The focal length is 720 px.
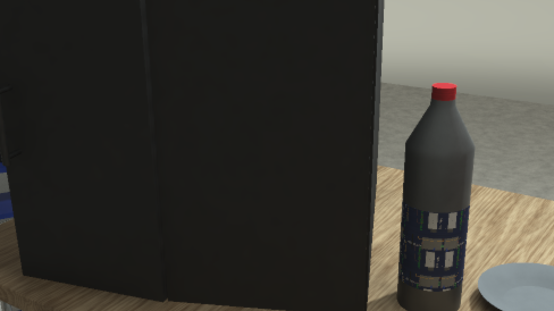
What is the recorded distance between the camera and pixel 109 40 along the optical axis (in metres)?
0.909

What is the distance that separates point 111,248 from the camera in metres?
1.018

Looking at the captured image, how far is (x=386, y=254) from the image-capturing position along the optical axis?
115.7cm

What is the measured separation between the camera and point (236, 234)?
97.3cm

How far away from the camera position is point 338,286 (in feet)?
3.199

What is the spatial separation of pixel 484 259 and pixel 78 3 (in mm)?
714

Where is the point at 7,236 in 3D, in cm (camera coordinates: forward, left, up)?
(123.1, 46.6, -14.0)

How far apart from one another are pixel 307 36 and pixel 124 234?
0.379 m

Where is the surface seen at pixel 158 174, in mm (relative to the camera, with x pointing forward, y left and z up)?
(966, 160, -25)

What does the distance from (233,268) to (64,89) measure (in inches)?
13.12

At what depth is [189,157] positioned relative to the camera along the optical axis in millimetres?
946

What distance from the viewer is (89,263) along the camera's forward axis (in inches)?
41.02

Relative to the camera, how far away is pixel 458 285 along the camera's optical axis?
38.63 inches

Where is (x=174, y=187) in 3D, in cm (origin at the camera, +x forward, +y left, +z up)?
(96.4, 13.8, -4.4)

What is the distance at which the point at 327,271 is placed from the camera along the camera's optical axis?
0.970m

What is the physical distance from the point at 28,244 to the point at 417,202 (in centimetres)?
57.4
